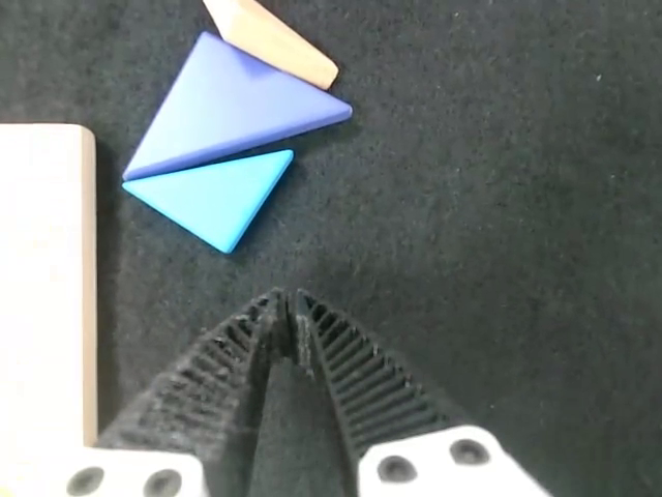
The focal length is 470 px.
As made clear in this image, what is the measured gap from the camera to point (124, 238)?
0.14 metres

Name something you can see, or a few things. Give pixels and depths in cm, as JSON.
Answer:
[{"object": "light blue triangle", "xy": [218, 196], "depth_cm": 13.5}, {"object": "violet-blue triangle", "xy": [233, 109], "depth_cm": 13.6}]

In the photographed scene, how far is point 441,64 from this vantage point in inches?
5.85

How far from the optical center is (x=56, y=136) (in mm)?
136

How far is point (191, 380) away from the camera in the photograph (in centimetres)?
9.5

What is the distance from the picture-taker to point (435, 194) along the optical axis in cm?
14.5

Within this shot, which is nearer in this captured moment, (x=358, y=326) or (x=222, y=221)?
(x=358, y=326)

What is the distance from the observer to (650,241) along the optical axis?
5.81 inches

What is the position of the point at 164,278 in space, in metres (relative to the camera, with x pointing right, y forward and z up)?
(-0.048, 0.140, -0.011)

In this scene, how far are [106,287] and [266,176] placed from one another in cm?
5.8

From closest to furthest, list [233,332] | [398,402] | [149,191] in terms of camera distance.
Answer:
1. [398,402]
2. [233,332]
3. [149,191]

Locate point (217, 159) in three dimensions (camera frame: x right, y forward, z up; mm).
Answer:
(-32, 138, 24)

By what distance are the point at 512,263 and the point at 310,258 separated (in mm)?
62

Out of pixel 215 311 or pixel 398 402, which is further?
pixel 215 311

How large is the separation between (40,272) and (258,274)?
0.06m

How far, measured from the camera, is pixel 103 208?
0.463 ft

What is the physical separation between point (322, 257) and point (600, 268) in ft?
0.28

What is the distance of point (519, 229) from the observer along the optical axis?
5.74 inches
